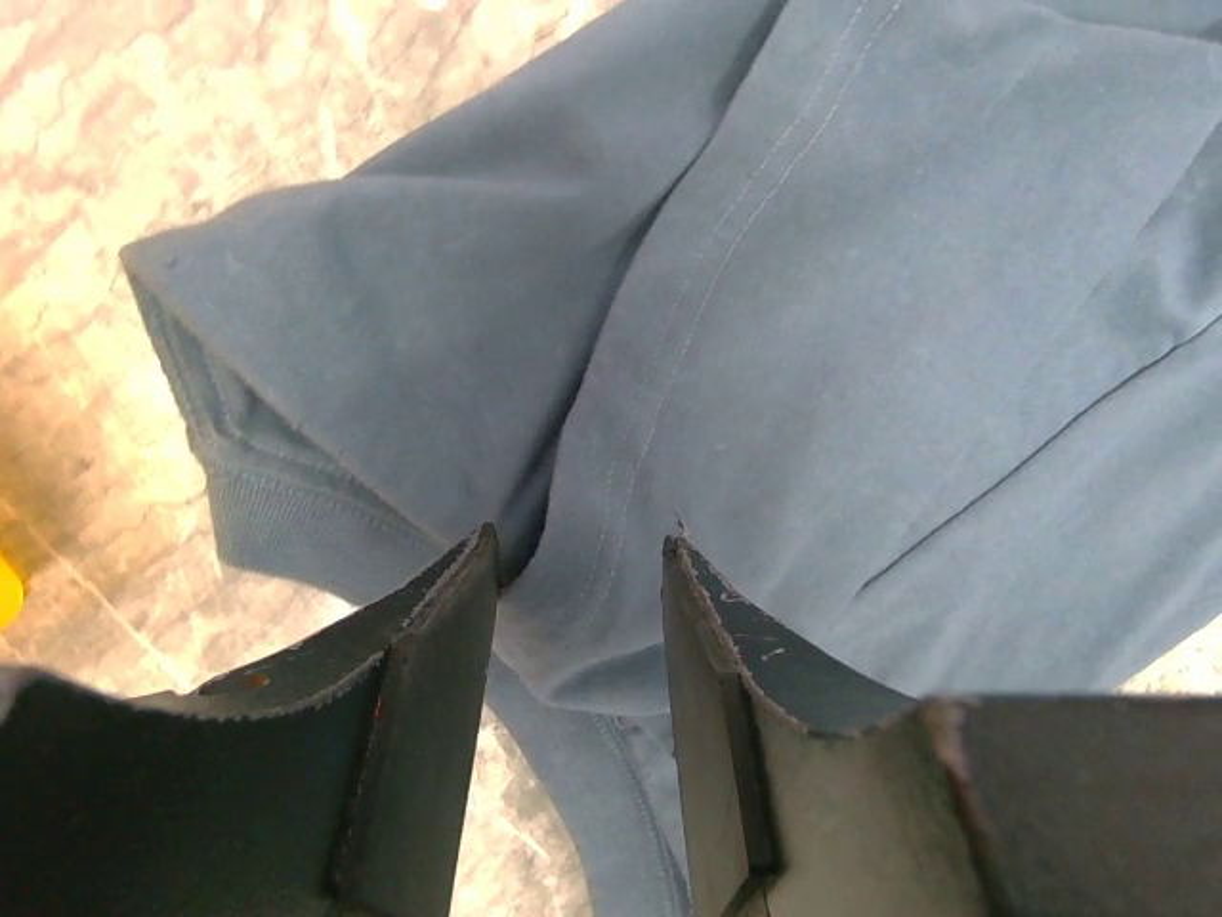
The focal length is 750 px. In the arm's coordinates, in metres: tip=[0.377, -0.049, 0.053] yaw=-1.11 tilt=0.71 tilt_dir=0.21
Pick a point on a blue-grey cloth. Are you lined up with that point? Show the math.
Blue-grey cloth: pixel (833, 281)
Spot straight below the gripper: (565, 526)
Offset right in the picture ~ 0.062 m
Offset up in the picture ~ 0.054 m
Picture right, in the arm's axes = (cos(yaw), sin(yaw)) = (cos(-1.11), sin(-1.11)) = (0.445, -0.896)
Picture up, in the arm's axes = (-sin(yaw), cos(yaw)) = (0.896, 0.445)
Move = offset right * picture right + offset up * picture up = 0.062 * (0.445, -0.896) + 0.054 * (0.896, 0.445) = (0.076, -0.032) m
Goal = tip + move = (0.377, -0.049) + (0.076, -0.032) = (0.453, -0.081) m
Distance to move = sqrt(0.076**2 + (-0.032)**2) = 0.082 m
Lined up (within 0.02 m)? 0.082 >= 0.02, so no
